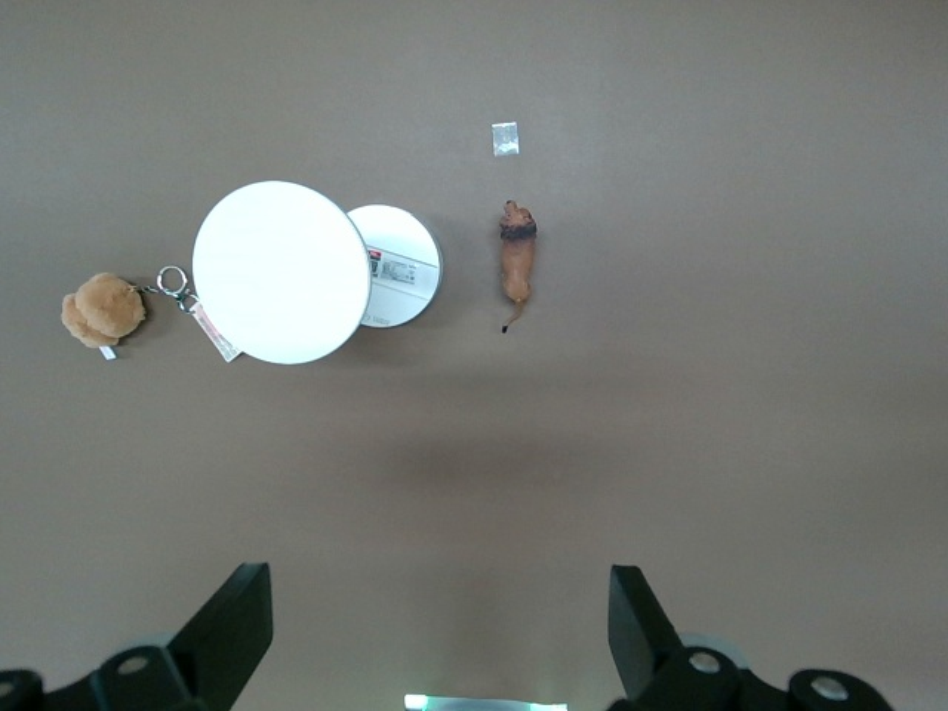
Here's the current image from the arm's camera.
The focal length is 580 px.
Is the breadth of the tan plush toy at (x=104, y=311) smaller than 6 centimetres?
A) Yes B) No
B)
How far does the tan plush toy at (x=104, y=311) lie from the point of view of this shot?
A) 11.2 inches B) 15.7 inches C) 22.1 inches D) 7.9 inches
C)
